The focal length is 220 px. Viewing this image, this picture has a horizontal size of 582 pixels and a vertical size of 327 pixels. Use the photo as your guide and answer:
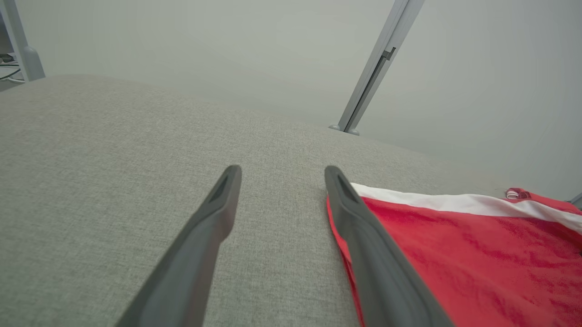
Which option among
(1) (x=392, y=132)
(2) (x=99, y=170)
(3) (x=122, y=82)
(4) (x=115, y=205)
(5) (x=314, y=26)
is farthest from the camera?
(1) (x=392, y=132)

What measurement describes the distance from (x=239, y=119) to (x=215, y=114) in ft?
0.127

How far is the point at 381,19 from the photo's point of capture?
21.77 inches

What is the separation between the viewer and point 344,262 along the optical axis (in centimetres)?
19.5

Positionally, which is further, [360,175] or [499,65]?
[499,65]

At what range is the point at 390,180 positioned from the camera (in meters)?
0.319

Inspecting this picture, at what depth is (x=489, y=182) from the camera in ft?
1.402

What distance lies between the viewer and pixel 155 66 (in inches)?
25.60

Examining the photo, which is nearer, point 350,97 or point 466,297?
point 466,297

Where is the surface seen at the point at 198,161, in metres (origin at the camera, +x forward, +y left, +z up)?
(0.253, 0.104, -0.005)

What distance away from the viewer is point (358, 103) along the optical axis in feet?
2.306

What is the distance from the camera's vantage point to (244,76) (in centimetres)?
65.4

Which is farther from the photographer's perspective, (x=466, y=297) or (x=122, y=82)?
(x=122, y=82)

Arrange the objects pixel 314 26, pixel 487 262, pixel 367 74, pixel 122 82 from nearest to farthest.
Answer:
pixel 487 262, pixel 122 82, pixel 314 26, pixel 367 74

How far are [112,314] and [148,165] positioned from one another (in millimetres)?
139

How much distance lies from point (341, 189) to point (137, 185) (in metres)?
0.205

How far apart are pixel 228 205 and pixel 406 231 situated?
221 mm

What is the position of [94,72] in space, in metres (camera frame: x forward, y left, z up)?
(0.675, 0.615, 0.265)

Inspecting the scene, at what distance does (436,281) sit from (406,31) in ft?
1.980

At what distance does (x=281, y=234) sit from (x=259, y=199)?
0.044 m

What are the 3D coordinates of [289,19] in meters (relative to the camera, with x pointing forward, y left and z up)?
(0.561, 0.002, 0.350)

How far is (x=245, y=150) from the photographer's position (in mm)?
291

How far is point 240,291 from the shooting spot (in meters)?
0.161
